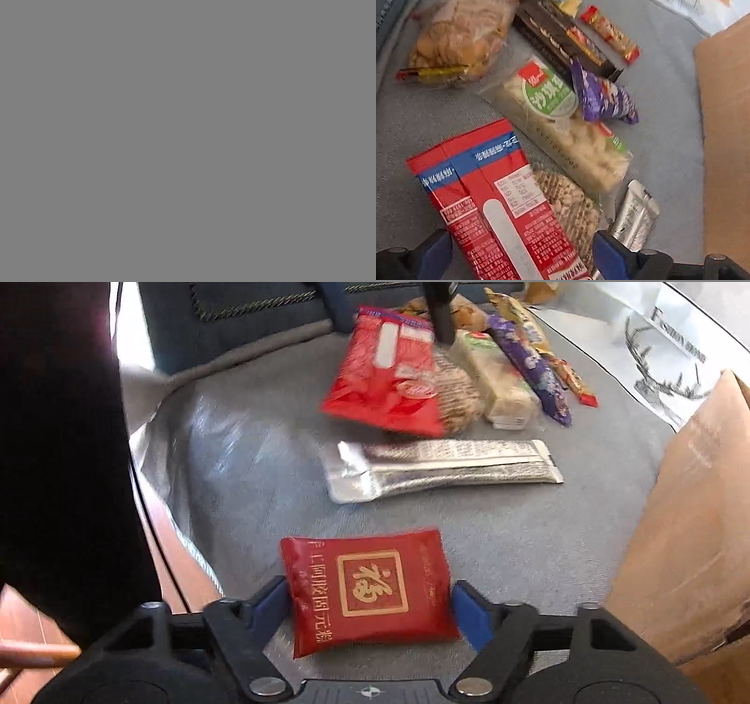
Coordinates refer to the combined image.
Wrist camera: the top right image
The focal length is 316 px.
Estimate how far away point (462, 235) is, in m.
0.152
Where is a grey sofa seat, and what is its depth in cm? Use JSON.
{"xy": [385, 172], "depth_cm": 19.1}
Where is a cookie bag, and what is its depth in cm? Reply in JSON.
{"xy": [457, 41], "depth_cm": 18.9}
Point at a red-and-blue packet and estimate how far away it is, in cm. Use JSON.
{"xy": [500, 215], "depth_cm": 16.0}
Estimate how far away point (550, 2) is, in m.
0.264
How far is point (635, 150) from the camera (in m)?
0.268
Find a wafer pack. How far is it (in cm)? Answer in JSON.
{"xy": [571, 207], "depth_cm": 20.0}
